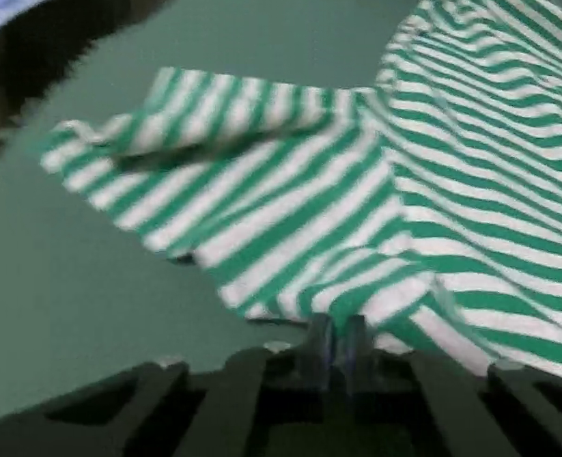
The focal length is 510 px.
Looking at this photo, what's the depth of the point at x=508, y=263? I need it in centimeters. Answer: 24.4 cm
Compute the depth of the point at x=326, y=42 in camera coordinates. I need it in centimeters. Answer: 37.2 cm
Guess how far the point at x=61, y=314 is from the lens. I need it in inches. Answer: 8.0 in
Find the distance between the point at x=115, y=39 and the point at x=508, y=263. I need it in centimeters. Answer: 29.6 cm
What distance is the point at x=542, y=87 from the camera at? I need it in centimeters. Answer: 35.3 cm
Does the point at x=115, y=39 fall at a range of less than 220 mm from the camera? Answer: no
